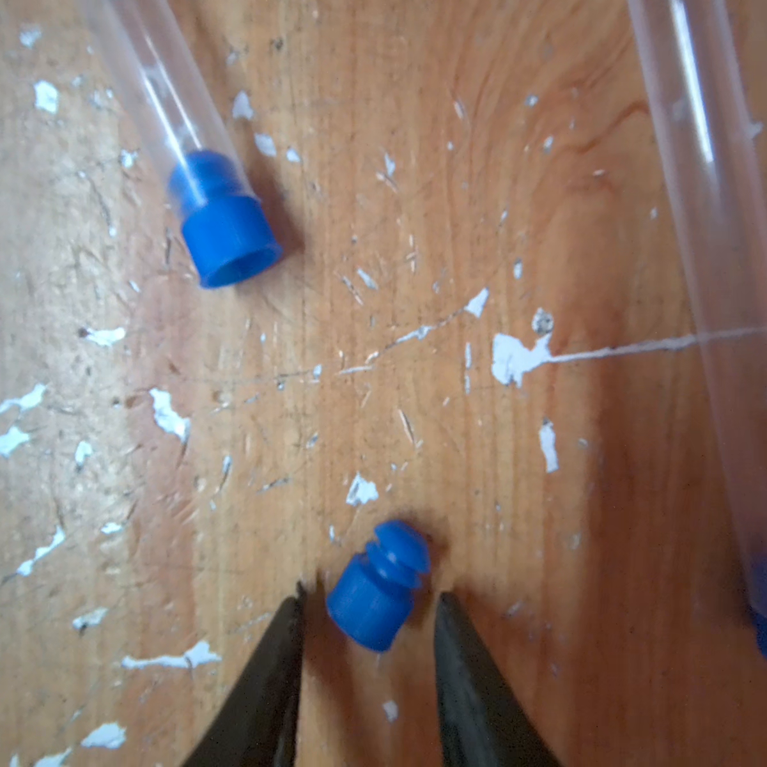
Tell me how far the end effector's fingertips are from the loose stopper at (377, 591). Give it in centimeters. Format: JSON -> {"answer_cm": 1.4}
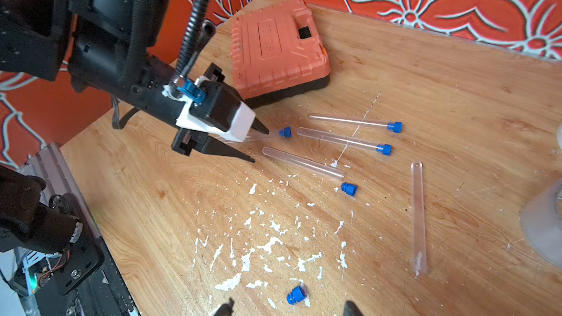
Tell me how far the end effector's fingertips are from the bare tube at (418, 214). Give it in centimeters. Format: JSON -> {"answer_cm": 28.0}
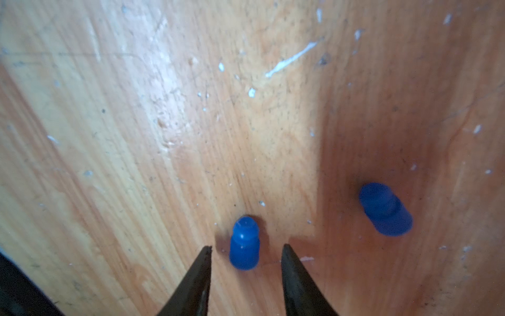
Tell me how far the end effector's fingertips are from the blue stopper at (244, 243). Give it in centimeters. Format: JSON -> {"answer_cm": 1.2}
